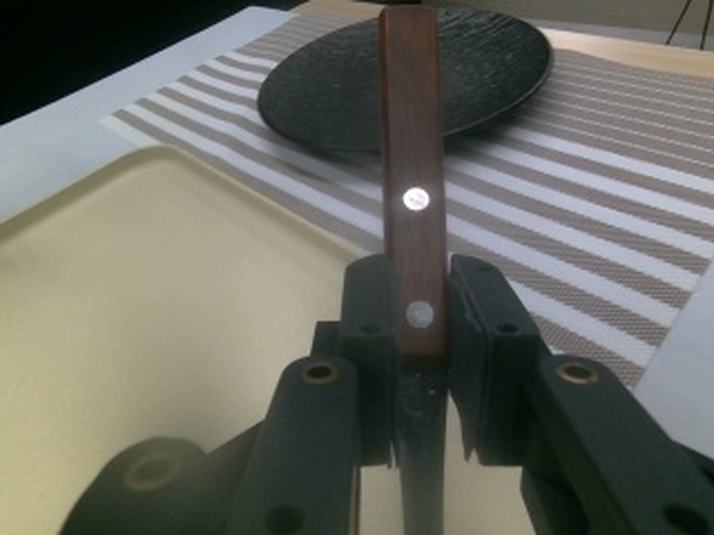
Q1. Of the spot at pixel (351, 402) and the spot at pixel (206, 429), is the latter farther from the camera? Write 1 for yes and 0 for no.
A1. 1

Q2. the depth at the spot at pixel (572, 284)? Roughly is fine. Spell it out.
A2. Twenty-one centimetres

Q3. The spot at pixel (572, 284) and the spot at pixel (228, 353): distance? Roughly is fine. Spell it out.
A3. Sixteen centimetres

Q4. What is the depth value of the spot at pixel (487, 105)? Roughly is fine. Spell it out.
A4. Thirty centimetres

Q5. Which is further into the scene, the spot at pixel (248, 163) or the spot at pixel (228, 353)?
A5. The spot at pixel (248, 163)

Q6. Camera distance of the spot at pixel (645, 112)? Roughly is fine. Spell it out.
A6. Twenty-nine centimetres

Q7. How far are the spot at pixel (645, 112) and the spot at pixel (487, 105) from each other? Roughly is fine. Spell it out.
A7. Ten centimetres

